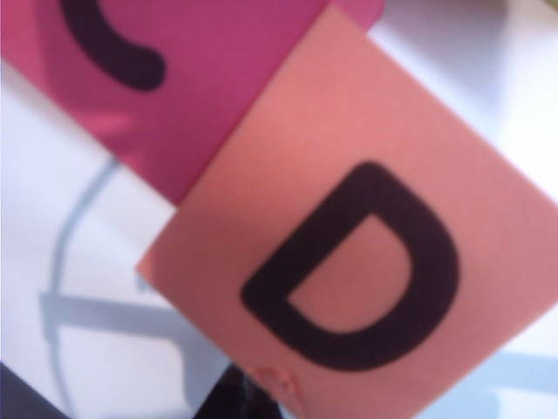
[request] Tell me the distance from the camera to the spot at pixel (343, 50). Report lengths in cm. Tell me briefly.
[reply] Its depth is about 5.3 cm.
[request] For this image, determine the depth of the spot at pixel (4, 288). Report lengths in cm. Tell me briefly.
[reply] 13.8 cm or so.
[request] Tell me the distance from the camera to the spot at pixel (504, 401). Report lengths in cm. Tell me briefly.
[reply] Looks like 11.2 cm.
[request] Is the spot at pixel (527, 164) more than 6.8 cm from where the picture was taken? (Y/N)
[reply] Y
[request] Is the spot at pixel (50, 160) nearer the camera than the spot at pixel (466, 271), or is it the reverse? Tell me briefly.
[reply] The spot at pixel (466, 271), I think.
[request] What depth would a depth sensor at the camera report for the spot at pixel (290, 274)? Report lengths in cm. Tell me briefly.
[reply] The camera is 6.2 cm from the spot at pixel (290, 274).
